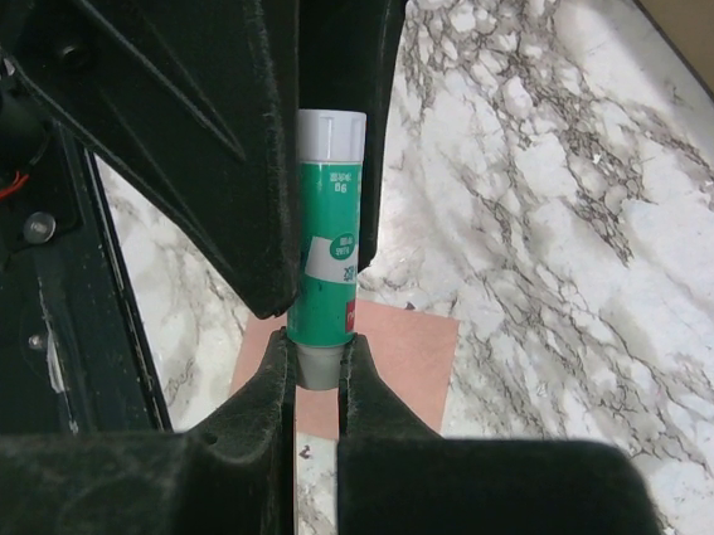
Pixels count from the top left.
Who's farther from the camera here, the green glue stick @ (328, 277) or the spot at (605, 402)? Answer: the spot at (605, 402)
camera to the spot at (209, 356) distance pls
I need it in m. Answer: about 0.395m
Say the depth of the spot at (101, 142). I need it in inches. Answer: about 4.2in
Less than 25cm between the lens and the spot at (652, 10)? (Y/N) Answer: N
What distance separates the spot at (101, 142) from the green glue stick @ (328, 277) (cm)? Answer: about 6.0cm
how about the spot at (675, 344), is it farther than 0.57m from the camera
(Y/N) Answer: N
